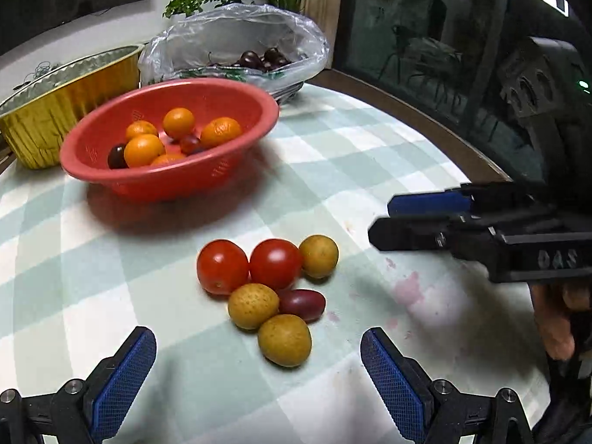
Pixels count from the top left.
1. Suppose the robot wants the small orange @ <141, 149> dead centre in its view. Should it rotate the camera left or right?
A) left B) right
A) left
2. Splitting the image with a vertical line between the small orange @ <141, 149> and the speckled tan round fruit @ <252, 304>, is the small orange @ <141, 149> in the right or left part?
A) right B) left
B) left
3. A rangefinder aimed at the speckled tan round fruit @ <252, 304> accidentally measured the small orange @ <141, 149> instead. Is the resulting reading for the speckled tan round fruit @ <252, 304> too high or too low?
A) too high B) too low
A) too high
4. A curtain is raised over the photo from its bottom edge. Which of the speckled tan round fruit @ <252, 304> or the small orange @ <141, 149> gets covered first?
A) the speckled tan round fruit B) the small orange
A) the speckled tan round fruit
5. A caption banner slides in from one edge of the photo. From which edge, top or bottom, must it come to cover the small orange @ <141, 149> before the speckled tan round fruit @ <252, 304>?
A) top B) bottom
A) top
